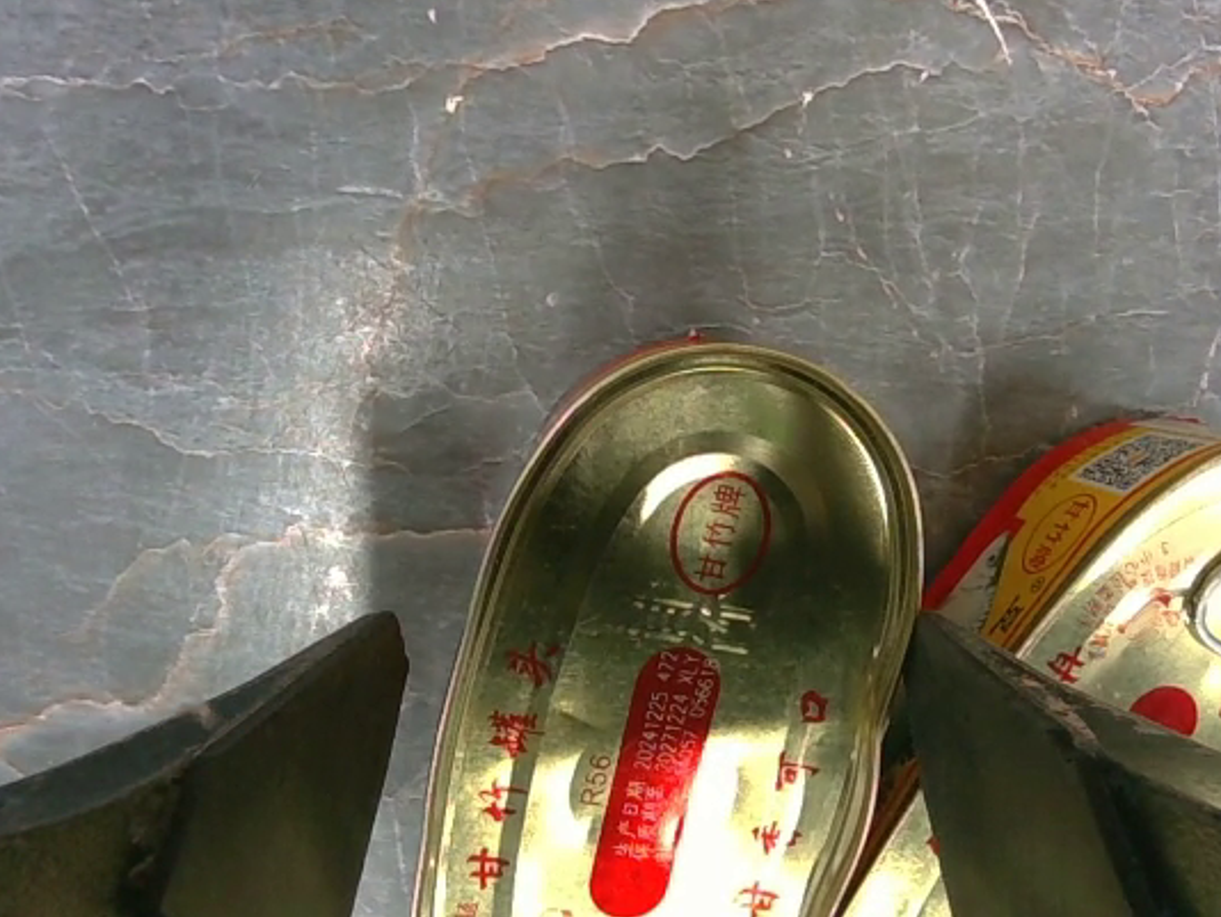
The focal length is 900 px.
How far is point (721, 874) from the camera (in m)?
0.15
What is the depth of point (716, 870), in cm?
14.8
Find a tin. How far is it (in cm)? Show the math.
Position in the image: (696, 609)
Endpoints: (453, 677), (877, 771)
Apparent span = √((877 - 453)² + (771 - 677)²) = 434 px
Actual span ≈ 7.0 cm
Depth = focal length × actual span / apparent span = 900 × 7.0 / 434 = 14.5 cm
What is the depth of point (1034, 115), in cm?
16.7
